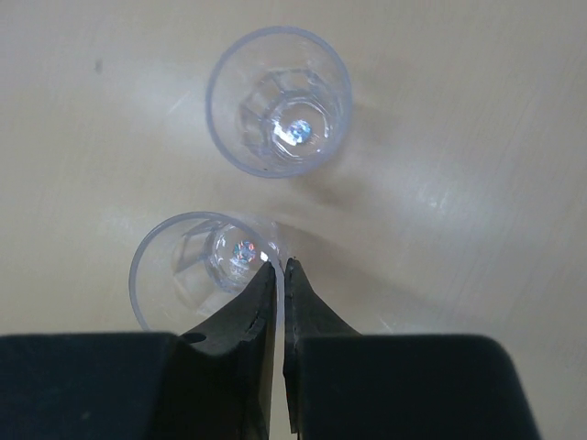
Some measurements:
How do the point at (24,96) and the point at (536,117) compare, which is closer to the camera? Answer in a sentence.
Answer: Of the point at (24,96) and the point at (536,117), the one in front from the camera's view is the point at (536,117).
Please tell me the depth of the point at (59,317) as seen from the camera. Answer in a sentence.
Answer: Measured from the camera, the point at (59,317) is 26.2 centimetres away.
depth from camera for the point at (16,222)
Answer in a sentence.
Answer: The range from the camera to the point at (16,222) is 26.3 centimetres.
Please report the distance between the lens and the point at (291,263). Answer in a sentence.
Answer: The camera is separated from the point at (291,263) by 13.8 centimetres.
Measure the straight-line distance from the point at (24,96) to the point at (272,290). Answer in a sentence.
Answer: The distance from the point at (24,96) to the point at (272,290) is 26.0 centimetres.
Now determine: the point at (254,263) or the point at (272,290), which is farther from the camera? Answer in a sentence.
Answer: As for the point at (254,263) and the point at (272,290), the farther away is the point at (254,263).
How far is it from the point at (536,117) over to the point at (16,222)? Answer in a sentence.
Answer: The segment joining the point at (536,117) and the point at (16,222) has a length of 34.9 centimetres.
